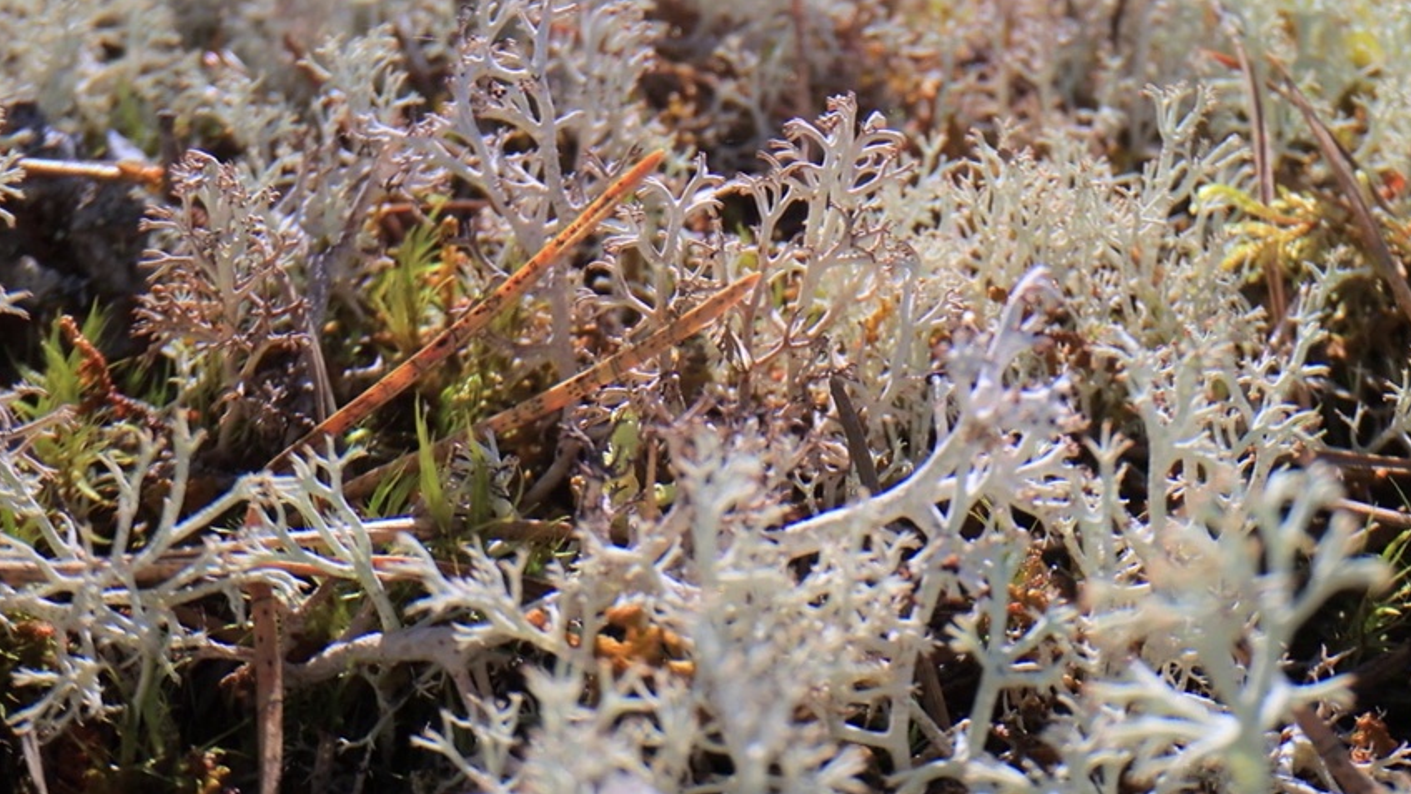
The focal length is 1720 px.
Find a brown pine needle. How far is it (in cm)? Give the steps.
Pixel: (576, 385)
Opposite edges: (346, 495), (759, 282)
Size in the image = √((759 − 346)² + (495 − 282)²) = 465 px
Actual size ≈ 4.1 cm
Distance = focal length × actual size / size in the image = 1720 × 4.1 / 465 = 15.2 cm
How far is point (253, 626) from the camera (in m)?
0.139
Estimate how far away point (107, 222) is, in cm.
17.3
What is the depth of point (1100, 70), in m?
0.205
